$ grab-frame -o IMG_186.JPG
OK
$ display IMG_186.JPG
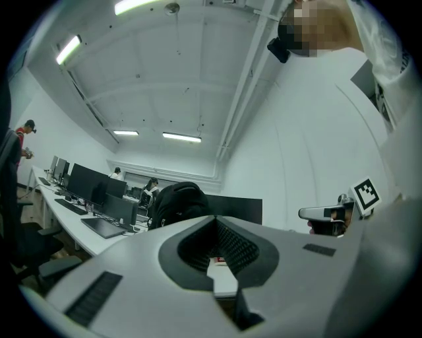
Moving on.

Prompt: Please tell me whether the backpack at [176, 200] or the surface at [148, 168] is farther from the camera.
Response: surface at [148, 168]

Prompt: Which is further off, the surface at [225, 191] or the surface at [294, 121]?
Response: surface at [225, 191]

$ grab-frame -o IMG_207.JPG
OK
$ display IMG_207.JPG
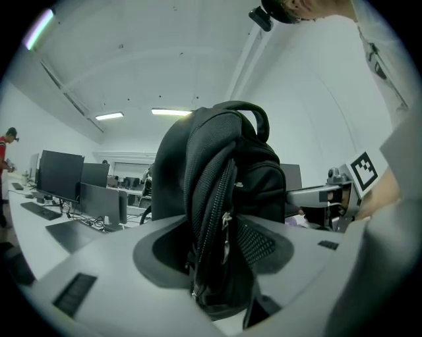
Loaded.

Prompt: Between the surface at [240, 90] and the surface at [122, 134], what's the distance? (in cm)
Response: 410

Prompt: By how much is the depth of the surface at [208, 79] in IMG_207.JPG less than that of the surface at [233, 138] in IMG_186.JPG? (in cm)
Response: 125

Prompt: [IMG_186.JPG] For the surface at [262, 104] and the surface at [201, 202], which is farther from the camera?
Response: surface at [262, 104]

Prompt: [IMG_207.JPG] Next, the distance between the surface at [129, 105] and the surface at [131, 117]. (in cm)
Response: 48

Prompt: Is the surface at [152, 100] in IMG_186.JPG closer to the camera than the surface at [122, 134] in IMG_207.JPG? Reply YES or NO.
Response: YES.

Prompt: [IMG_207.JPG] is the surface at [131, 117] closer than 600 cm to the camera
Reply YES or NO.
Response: YES.

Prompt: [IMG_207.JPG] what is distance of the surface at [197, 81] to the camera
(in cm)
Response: 180

